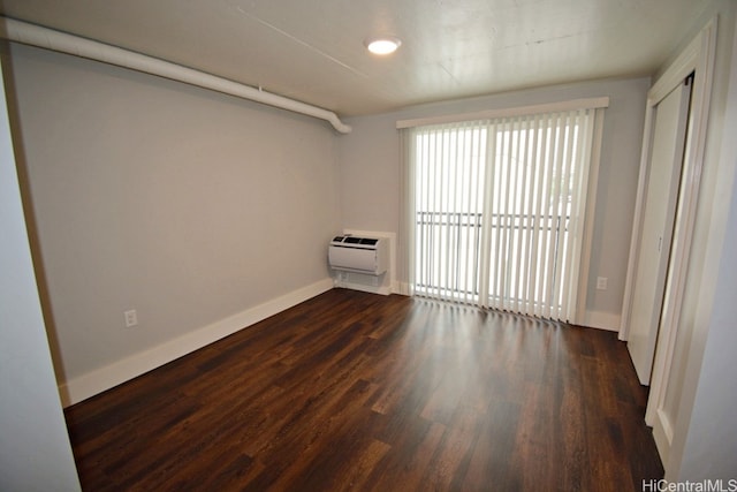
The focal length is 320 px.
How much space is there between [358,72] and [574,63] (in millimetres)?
1664

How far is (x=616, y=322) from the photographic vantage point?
3045 mm

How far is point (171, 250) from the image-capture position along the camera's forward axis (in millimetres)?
2549

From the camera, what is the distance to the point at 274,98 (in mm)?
3025

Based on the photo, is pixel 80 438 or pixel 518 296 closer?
pixel 80 438

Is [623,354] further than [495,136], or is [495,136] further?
[495,136]

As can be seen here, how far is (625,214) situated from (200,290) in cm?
392

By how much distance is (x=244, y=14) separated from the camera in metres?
1.70

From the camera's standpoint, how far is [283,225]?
3.62 meters

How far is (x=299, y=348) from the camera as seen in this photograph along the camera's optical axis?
2797 mm

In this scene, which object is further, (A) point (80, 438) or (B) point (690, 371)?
(A) point (80, 438)

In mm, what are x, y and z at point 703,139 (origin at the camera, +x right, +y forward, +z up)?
(1597, 1506, 506)

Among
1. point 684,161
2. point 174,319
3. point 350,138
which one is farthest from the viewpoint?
point 350,138

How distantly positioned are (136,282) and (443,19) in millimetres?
2712

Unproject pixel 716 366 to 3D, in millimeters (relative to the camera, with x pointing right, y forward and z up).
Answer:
(1303, 1180, -452)

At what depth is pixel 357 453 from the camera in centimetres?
168

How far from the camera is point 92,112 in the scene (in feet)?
6.79

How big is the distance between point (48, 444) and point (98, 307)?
1577 millimetres

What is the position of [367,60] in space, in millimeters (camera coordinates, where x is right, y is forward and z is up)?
(-4, 2322, 1365)

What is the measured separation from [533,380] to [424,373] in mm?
787

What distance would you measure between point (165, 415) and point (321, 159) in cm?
311

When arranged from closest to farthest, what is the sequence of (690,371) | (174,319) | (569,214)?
(690,371), (174,319), (569,214)

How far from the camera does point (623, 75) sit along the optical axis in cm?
267
